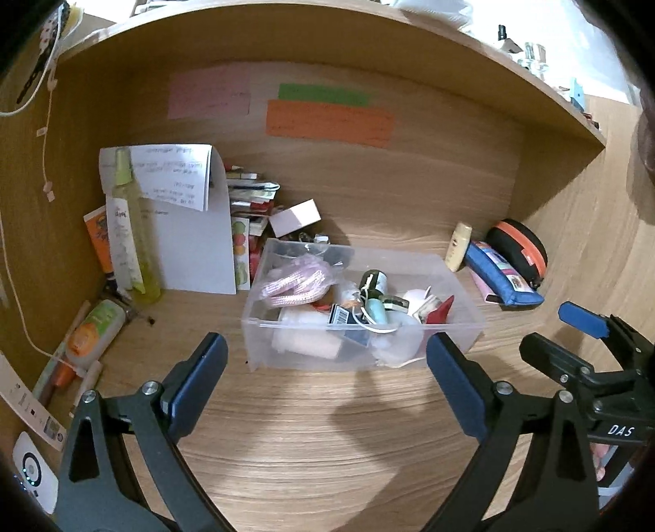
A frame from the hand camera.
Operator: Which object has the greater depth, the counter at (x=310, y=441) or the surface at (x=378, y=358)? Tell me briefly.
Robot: The surface at (x=378, y=358), I'd say.
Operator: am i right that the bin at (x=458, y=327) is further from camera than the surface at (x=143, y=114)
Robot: nope
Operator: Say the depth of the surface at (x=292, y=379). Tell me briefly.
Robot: Maybe 9.5 inches.
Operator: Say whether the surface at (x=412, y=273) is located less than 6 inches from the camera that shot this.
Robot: nope
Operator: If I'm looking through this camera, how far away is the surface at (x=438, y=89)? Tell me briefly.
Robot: Somewhere near 13.0 inches.
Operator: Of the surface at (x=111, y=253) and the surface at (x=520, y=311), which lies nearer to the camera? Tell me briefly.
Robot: It's the surface at (x=111, y=253).
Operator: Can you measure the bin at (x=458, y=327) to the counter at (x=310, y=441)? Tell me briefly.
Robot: Straight line: 7.1 inches.
